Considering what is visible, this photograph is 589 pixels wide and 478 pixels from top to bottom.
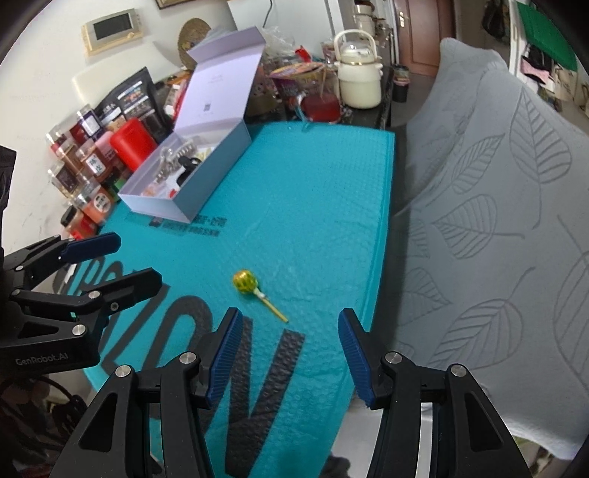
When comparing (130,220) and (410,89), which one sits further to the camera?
(410,89)

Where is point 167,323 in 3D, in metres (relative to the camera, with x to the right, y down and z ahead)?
(-0.167, 0.109, 0.254)

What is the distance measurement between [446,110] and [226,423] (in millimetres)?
799

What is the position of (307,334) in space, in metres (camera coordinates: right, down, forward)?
(0.013, 0.095, 0.215)

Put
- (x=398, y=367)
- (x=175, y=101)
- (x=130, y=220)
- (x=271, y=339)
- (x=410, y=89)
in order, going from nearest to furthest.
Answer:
(x=398, y=367)
(x=271, y=339)
(x=130, y=220)
(x=175, y=101)
(x=410, y=89)

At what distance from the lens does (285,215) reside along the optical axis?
31.1cm

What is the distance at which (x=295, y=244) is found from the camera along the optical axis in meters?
0.281

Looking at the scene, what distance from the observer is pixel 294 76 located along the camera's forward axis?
431mm

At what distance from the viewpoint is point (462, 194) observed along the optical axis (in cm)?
27.3

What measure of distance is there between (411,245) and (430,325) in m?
0.160

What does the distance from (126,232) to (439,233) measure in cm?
58.6

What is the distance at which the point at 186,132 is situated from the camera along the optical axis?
482 mm

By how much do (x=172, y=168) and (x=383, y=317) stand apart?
0.532 meters

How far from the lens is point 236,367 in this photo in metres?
0.209

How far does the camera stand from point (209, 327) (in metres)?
0.241

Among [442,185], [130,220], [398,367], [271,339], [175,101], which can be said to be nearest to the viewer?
[398,367]

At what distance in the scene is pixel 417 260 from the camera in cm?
34.5

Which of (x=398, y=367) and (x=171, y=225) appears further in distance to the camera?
(x=171, y=225)

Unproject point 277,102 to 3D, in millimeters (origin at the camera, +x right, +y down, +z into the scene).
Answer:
(-46, -389, 573)

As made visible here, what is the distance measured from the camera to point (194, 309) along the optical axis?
259 millimetres

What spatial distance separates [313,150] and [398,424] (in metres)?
0.393

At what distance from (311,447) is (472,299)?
0.235 metres
